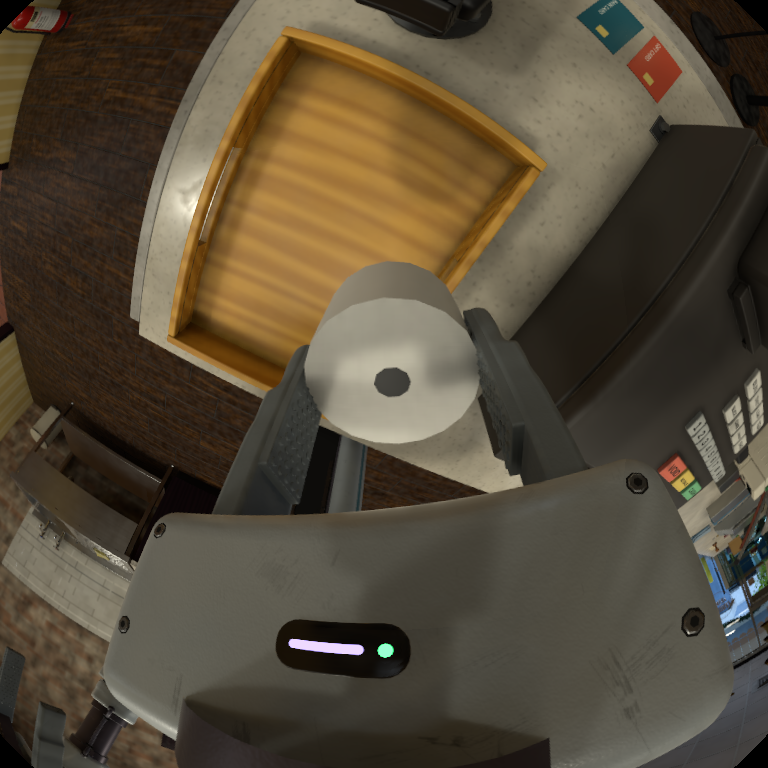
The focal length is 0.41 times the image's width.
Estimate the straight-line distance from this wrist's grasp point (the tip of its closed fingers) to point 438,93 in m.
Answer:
0.196

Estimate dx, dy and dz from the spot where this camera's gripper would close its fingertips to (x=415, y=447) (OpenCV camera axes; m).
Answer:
(0.041, 0.111, 0.295)

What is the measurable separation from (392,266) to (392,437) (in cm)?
7.5

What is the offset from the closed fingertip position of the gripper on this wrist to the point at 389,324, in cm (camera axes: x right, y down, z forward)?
(-0.2, 0.0, -4.0)

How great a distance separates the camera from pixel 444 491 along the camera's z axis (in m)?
2.010

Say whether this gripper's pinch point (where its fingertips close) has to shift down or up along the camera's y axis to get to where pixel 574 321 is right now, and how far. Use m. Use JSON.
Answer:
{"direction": "up", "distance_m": 0.035}

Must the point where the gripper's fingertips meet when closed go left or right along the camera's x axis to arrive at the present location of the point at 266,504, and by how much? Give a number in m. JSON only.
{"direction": "left", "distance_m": 0.038}

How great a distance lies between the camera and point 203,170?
226 mm

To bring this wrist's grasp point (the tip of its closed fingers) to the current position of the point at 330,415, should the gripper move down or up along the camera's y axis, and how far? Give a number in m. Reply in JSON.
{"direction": "down", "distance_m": 0.034}

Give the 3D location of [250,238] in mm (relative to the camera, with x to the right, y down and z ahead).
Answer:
(-132, -143, 267)

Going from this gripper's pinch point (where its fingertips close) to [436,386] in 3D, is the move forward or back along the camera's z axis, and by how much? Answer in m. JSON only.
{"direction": "back", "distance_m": 0.026}

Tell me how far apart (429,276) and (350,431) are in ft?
0.251

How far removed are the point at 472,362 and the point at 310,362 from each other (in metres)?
0.060

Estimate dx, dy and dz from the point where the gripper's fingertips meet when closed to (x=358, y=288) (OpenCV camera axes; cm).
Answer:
(-1.4, -1.5, -3.1)

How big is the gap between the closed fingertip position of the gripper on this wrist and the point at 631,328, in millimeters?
186

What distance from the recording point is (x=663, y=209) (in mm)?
162

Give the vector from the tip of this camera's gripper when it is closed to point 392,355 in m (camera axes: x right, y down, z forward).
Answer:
(-0.001, 0.010, -0.033)

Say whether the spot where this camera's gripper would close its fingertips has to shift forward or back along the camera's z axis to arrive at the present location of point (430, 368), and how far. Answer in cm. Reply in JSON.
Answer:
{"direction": "back", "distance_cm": 3.0}

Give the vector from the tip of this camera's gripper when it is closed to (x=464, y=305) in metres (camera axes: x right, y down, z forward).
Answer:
(0.080, -0.061, 0.166)

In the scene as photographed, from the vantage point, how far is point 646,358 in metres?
0.167
